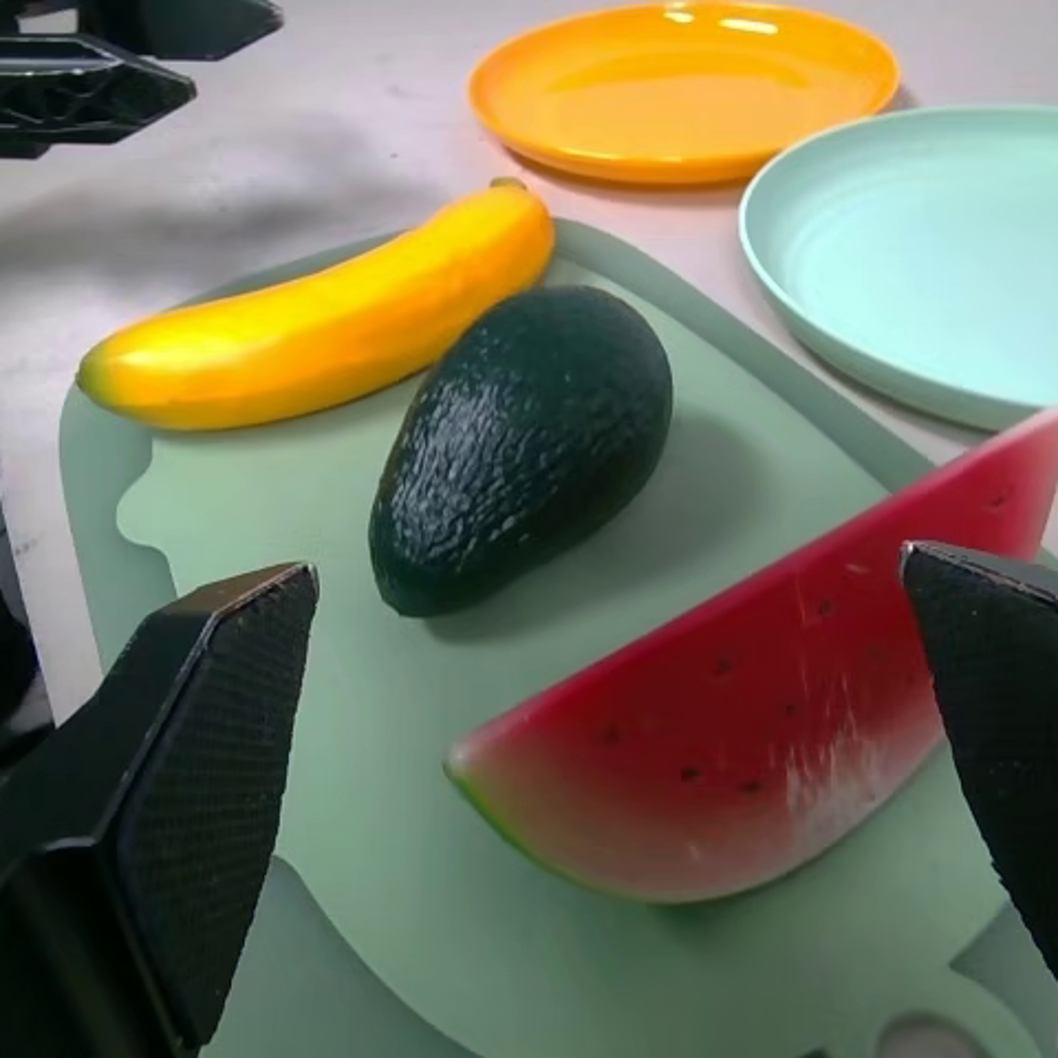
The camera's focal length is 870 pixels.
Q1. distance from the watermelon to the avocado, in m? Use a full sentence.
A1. The 3D distance between the watermelon and the avocado comes to 0.081 meters.

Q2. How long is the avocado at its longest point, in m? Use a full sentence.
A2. The overall length of the avocado works out to 0.090 meters.

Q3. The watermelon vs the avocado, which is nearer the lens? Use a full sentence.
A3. Between the watermelon and the avocado, the one more in the foreground is the watermelon.

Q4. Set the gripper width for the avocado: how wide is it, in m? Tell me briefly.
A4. The avocado is roughly 0.053 meters across.

